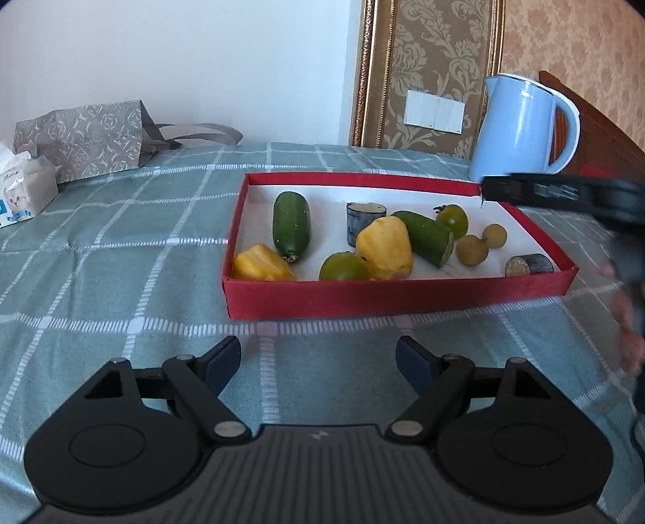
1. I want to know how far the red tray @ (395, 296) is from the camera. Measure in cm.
18.9 centimetres
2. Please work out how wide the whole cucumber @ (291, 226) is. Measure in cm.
3.2 centimetres
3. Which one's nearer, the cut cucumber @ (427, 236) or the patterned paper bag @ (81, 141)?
The cut cucumber
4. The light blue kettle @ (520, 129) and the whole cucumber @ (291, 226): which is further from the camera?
The light blue kettle
